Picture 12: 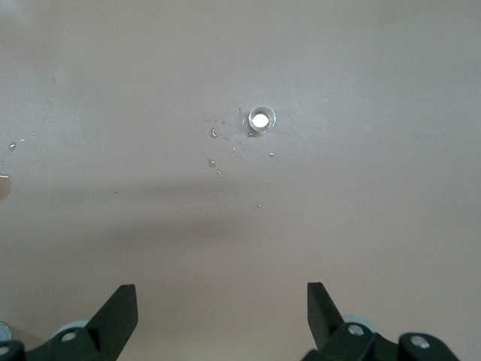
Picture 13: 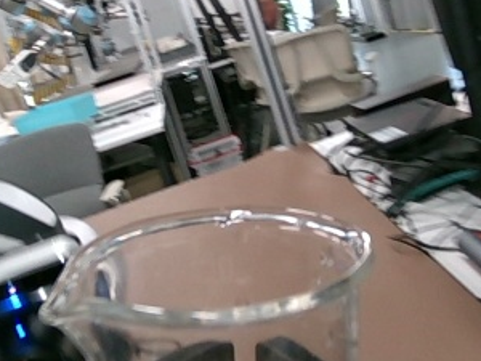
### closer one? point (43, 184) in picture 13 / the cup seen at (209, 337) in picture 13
The cup seen at (209, 337) in picture 13, I think.

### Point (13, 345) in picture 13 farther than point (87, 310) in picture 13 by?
31.1 cm farther.

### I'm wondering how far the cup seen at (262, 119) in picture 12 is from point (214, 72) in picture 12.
Roughly 13.7 cm.

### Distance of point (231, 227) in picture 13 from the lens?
Maybe 15.2 cm.

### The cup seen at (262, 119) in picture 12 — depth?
About 60.9 cm.

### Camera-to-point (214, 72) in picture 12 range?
Approximately 59.6 cm.

